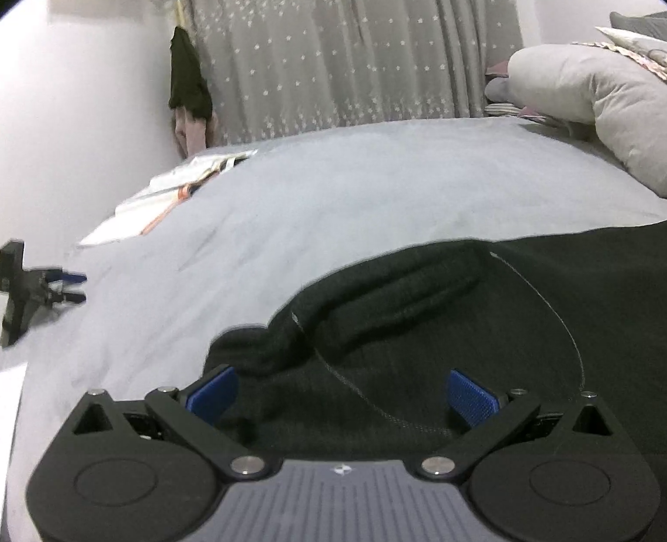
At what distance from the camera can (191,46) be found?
5.590 feet

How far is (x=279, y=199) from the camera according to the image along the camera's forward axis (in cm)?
54.7

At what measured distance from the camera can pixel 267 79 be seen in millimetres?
1924

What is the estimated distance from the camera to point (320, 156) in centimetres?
77.4

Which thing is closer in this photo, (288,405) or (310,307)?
(288,405)

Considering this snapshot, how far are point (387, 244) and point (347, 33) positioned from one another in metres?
2.050

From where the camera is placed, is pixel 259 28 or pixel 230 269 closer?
pixel 230 269

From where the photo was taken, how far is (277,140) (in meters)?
1.213

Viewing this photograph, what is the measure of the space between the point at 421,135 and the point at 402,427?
33.69 inches

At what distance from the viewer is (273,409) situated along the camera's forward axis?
158mm

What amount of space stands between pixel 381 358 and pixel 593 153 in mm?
833

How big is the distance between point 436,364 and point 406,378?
0.020 m

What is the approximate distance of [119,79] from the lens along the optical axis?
1.352 meters

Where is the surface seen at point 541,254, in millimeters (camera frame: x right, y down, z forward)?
(171, -16, 228)

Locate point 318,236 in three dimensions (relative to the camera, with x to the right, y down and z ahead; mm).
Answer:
(-18, -41, 386)

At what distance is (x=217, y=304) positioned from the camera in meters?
0.302

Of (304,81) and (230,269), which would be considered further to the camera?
(304,81)

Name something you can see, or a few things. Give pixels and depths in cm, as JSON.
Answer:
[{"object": "ribbed grey panel", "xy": [338, 505], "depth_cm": 4.4}]
